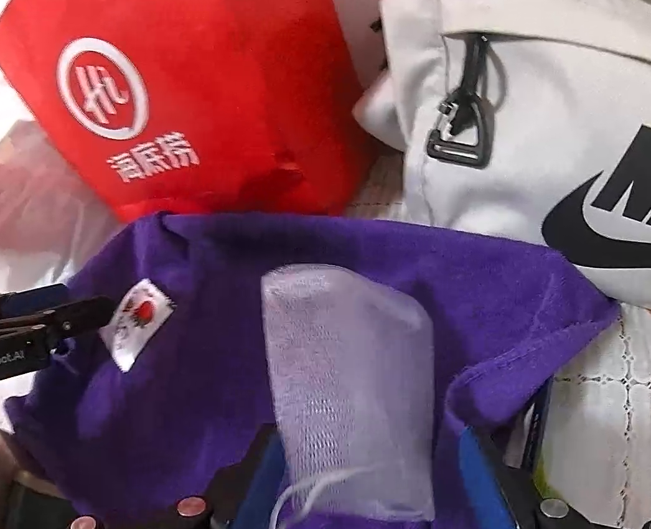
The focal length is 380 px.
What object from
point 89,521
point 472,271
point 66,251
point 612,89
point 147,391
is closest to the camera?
point 89,521

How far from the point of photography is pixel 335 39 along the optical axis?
234 millimetres

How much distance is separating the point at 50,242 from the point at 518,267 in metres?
0.395

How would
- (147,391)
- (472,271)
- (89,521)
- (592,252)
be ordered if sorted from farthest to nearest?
(147,391), (472,271), (592,252), (89,521)

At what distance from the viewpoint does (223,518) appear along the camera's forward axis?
0.066 m

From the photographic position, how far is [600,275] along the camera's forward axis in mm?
147

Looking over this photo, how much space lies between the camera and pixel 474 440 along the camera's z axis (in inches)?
3.70

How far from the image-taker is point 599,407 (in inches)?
5.24

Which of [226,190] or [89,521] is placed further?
[226,190]

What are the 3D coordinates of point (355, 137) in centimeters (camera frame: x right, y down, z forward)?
(2.0, -9.4, 27.3)

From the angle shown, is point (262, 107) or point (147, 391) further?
point (147, 391)

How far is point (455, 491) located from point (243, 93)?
21.2 centimetres

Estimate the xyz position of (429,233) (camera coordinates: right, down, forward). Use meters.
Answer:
(0.052, -0.017, 0.190)

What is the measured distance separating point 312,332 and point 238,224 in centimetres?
13.4

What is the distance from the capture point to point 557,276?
0.149 meters

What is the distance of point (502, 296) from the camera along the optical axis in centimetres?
16.7

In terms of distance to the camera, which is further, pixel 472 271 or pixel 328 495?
pixel 472 271

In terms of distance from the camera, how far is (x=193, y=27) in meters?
0.159

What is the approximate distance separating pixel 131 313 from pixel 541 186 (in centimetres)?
28.8

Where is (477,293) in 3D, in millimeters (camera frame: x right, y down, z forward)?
(74, 13, 177)

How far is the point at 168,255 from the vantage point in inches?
11.65

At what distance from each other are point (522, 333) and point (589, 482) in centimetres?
7.5

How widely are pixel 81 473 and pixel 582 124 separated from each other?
331mm
